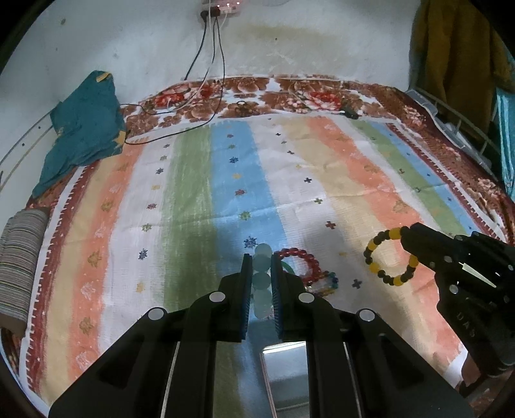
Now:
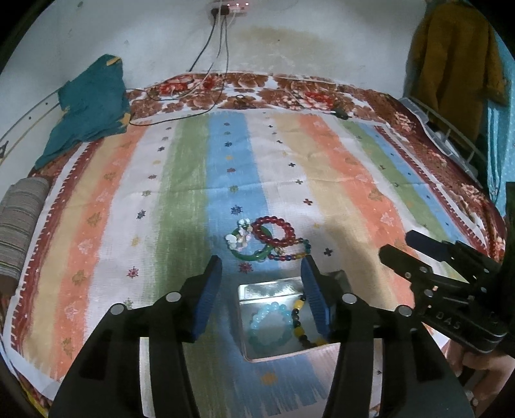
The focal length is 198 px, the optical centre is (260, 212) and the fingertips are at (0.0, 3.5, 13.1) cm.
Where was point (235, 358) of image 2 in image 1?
[262, 411]
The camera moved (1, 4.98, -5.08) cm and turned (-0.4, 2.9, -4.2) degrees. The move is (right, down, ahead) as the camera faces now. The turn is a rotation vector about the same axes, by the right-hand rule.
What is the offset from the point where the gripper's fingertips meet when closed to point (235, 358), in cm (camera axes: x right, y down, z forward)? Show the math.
Same point in image 1: (262, 411)
Lens distortion: too large to triangulate
Depth by eye ≈ 20.0 cm
Right of the camera ≈ -3.3 cm
Down from the camera ≈ 18.7 cm
From the fingertips = (right, down, depth) − fingertips = (-3.3, 18.7, 20.0) − (0.0, 3.5, 13.1) = (-3.3, 15.2, 6.9) cm
Is that point where the fingertips would close? no
